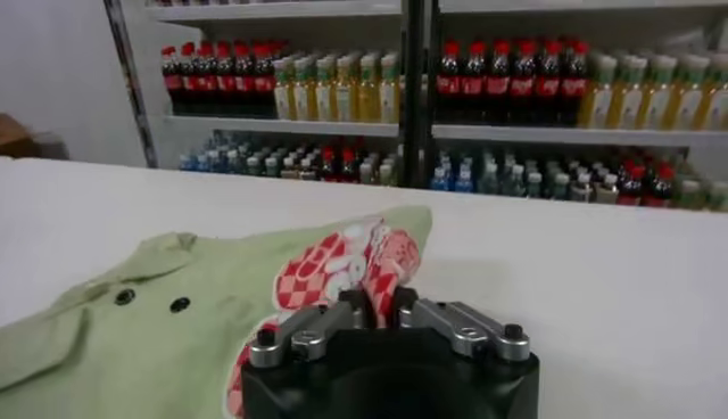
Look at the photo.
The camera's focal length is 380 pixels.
Q: Order pixel (x=38, y=224) and pixel (x=639, y=116) by distance to the camera: which is closest? Format: JSON
A: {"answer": "pixel (x=38, y=224)"}
Q: How far does the camera sit from pixel (x=306, y=100) in inches? Format: JSON
A: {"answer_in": 50.1}
Q: Which of these two is further from the camera: pixel (x=329, y=171), pixel (x=419, y=286)? Format: JSON
A: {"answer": "pixel (x=329, y=171)"}
Q: which is deeper pixel (x=555, y=289) or pixel (x=352, y=187)
Format: JSON
A: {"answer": "pixel (x=352, y=187)"}
